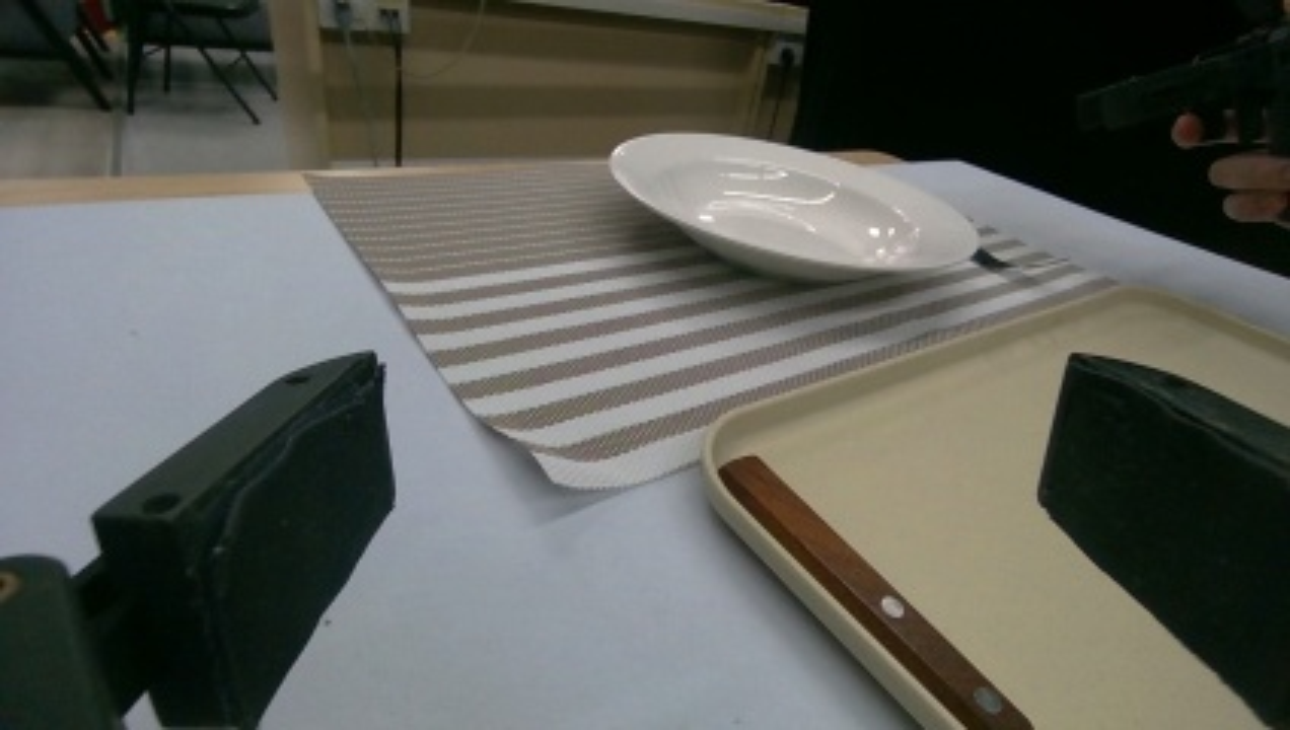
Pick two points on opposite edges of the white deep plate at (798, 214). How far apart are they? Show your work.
Physical size ≈ 19.4 cm
Opposite edges: (613, 169), (968, 257)
Size in the image = sqrt((968 - 613)^2 + (257 - 169)^2) = 366 px
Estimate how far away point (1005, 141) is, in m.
1.241
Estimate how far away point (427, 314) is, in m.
0.272
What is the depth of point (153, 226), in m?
0.300
